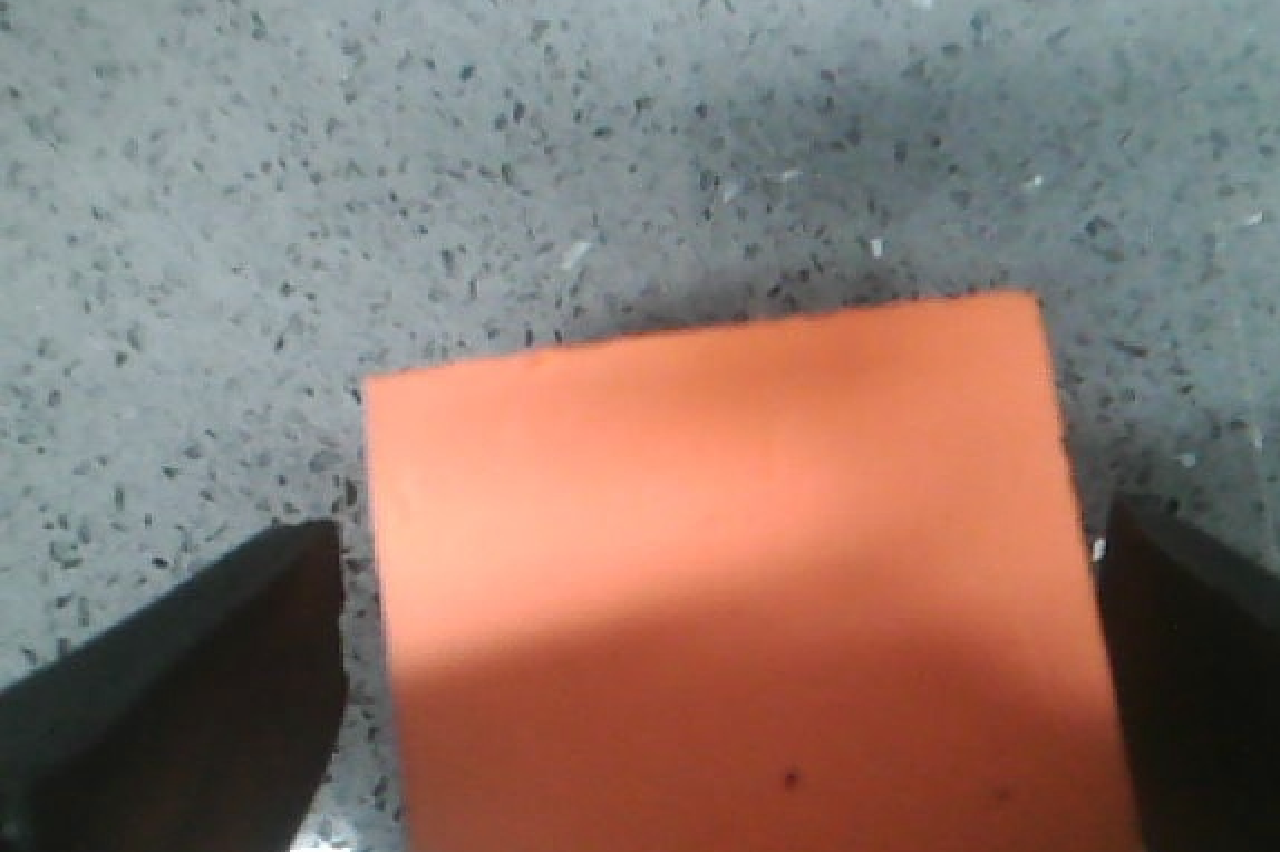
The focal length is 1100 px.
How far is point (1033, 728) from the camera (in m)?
0.087
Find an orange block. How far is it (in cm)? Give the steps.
Position in the image: (745, 647)
Endpoints: (395, 681), (1094, 604)
Apparent span = √((1094 − 395)² + (681 − 604)²) = 703 px
Actual span ≈ 5.6 cm
Depth = focal length × actual span / apparent span = 1100 × 5.6 / 703 = 8.8 cm
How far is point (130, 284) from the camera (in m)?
0.153
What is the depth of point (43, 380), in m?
0.150
